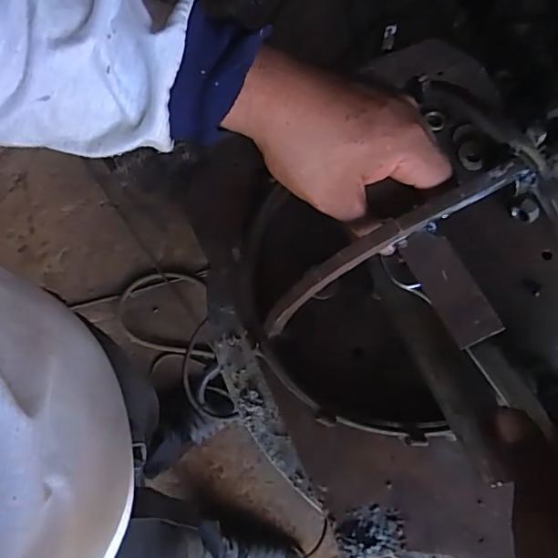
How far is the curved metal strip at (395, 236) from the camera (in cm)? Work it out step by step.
Edges: (264, 322), (516, 159)
Physical size ≈ 17.8 cm
Size in the image = √((516 − 264)² + (322 − 159)²) = 300 px
Focal length ≈ 520 px
Distance = focal length × physical size ÷ size in the image = 520 × 17.8 ÷ 300 = 30.9 cm
